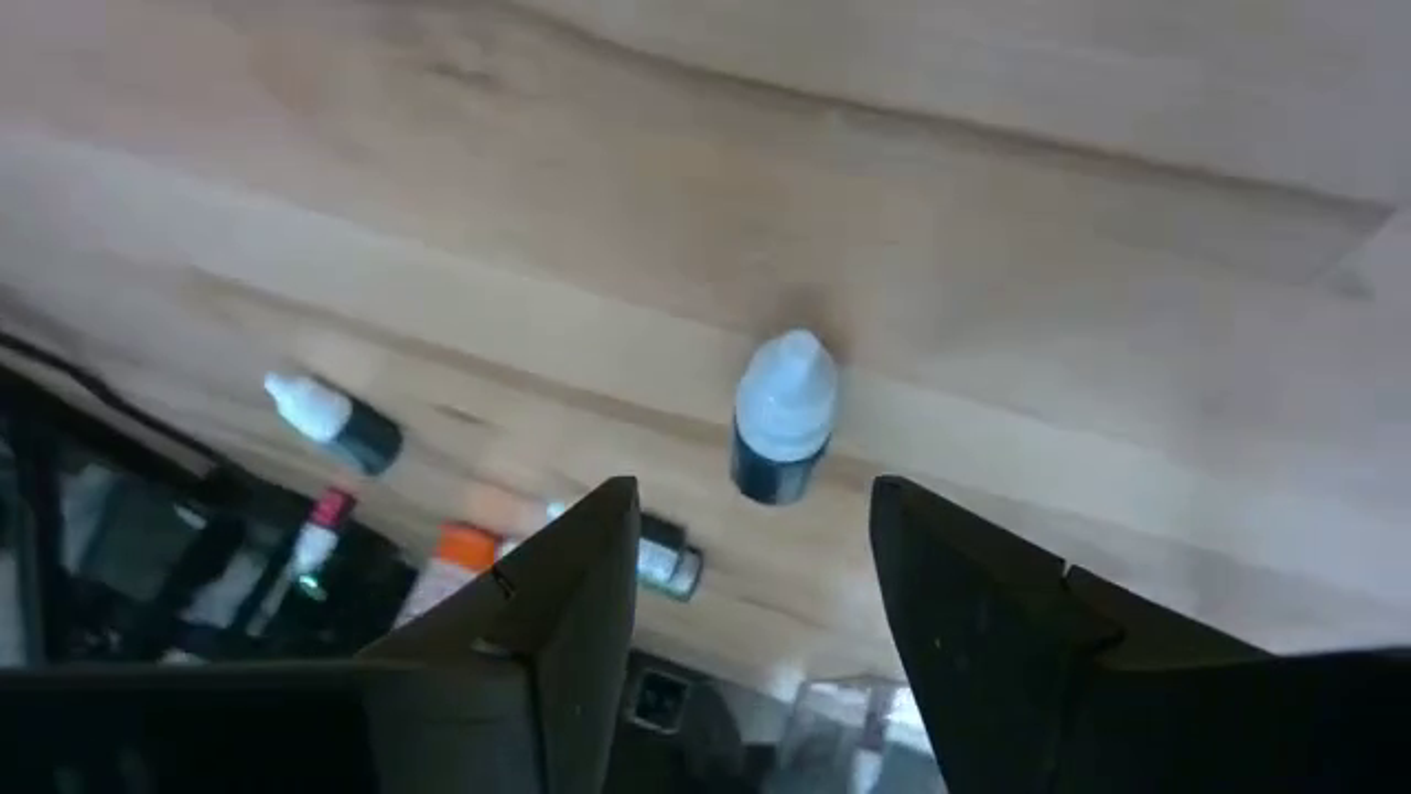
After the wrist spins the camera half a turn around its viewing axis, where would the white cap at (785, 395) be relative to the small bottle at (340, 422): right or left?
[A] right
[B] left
[B]
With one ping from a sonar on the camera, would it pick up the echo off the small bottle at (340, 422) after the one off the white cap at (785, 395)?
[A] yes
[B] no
[A]
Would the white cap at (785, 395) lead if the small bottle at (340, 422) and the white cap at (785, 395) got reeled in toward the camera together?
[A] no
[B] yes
[B]
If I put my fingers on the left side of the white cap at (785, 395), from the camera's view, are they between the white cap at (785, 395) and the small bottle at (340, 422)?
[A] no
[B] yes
[B]
